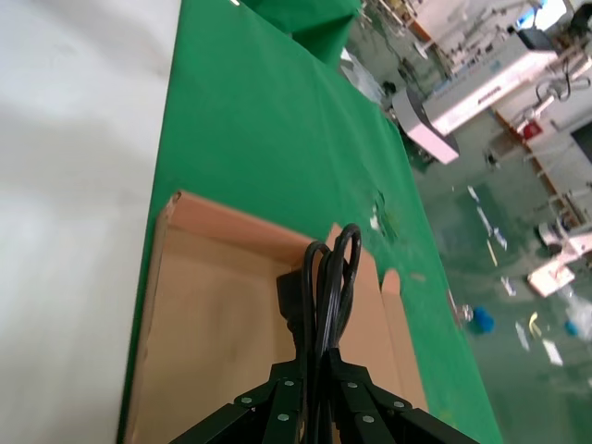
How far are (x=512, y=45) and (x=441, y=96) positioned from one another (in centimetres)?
57.1

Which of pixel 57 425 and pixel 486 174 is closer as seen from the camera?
pixel 57 425

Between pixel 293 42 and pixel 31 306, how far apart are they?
73.5 centimetres

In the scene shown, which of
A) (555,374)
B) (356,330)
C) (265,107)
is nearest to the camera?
(356,330)

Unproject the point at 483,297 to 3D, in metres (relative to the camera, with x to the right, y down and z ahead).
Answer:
(1.396, 0.550, 2.714)

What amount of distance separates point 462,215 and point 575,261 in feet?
10.468

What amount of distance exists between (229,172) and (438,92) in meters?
2.977

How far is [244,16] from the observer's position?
69.7 centimetres

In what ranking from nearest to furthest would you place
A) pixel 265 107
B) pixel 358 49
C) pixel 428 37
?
pixel 265 107 < pixel 358 49 < pixel 428 37

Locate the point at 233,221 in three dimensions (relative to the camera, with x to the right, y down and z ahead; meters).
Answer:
(-0.065, -0.003, 0.368)

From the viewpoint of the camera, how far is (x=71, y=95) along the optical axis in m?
0.352

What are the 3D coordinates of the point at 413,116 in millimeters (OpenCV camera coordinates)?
(902, -843, 2811)

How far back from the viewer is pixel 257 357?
358mm

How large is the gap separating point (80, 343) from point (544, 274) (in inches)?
159.95

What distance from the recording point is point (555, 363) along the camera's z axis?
3.056 m

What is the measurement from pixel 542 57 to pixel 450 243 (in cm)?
145.9

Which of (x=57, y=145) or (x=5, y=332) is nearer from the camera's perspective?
(x=5, y=332)

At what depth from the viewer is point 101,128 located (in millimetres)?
358

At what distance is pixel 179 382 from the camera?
0.296m

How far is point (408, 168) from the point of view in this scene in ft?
2.869

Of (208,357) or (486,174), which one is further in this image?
(486,174)

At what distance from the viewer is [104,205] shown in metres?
0.322

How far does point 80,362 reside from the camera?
0.254 meters
